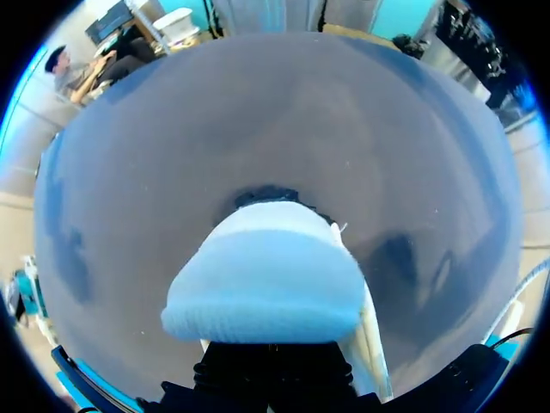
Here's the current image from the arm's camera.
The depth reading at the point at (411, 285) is 5.2 in.
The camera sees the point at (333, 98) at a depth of 6.1 in.
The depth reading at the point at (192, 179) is 5.9 in.
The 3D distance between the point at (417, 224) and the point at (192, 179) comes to 8.5 in.
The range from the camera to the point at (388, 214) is 5.5 in.
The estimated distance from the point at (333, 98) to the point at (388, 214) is 5.0 in.
